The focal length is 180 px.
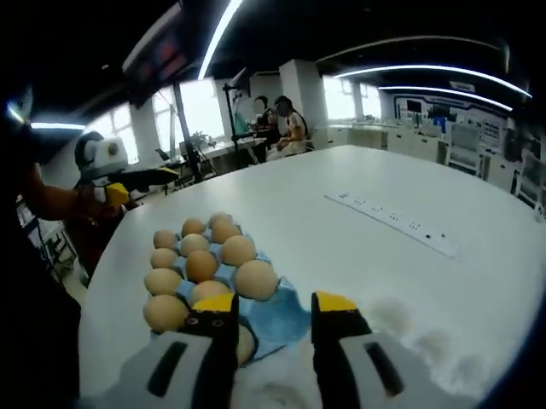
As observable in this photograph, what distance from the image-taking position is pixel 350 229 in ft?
0.846

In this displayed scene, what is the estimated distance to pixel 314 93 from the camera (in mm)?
3529

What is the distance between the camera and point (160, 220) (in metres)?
0.400

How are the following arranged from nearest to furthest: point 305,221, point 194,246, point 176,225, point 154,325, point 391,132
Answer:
point 154,325 → point 194,246 → point 305,221 → point 176,225 → point 391,132

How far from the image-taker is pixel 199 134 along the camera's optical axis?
2.630m

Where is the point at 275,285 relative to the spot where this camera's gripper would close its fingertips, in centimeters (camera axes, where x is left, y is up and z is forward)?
(1.2, -1.1, 2.3)

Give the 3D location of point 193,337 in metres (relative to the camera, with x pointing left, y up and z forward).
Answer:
(0.035, -0.054, 0.055)

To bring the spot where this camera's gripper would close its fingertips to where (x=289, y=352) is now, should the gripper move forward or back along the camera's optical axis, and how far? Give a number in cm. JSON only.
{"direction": "back", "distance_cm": 3.4}

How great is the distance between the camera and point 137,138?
9.834ft

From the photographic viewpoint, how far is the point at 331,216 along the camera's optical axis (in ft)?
0.986

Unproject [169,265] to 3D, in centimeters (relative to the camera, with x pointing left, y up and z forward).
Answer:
(12.7, -6.6, 18.1)

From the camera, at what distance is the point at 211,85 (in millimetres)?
3295

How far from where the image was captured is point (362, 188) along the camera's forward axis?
1.259 feet

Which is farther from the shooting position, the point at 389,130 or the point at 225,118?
the point at 225,118

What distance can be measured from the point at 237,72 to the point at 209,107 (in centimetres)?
121.6

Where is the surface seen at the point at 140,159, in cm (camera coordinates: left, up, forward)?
(315.7, 118.5, 318.8)

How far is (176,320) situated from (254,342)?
0.222ft

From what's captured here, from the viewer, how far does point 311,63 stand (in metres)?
3.173

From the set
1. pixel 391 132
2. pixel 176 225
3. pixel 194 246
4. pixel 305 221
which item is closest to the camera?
pixel 194 246

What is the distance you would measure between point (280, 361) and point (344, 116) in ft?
20.258

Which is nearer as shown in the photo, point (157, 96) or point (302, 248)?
point (302, 248)

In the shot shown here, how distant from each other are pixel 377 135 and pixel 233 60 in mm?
3492

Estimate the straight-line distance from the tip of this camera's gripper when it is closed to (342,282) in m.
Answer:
0.083

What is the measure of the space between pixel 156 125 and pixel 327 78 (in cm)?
490.2

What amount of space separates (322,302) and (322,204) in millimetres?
275

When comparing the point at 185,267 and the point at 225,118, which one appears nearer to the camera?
the point at 185,267

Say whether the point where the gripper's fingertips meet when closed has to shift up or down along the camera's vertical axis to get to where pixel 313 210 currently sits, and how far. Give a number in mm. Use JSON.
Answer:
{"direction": "up", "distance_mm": 54}
